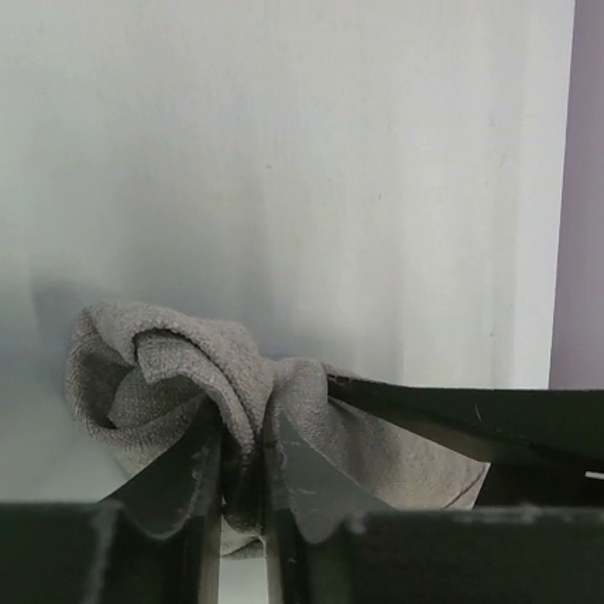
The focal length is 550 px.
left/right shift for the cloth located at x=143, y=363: Left: 2 centimetres
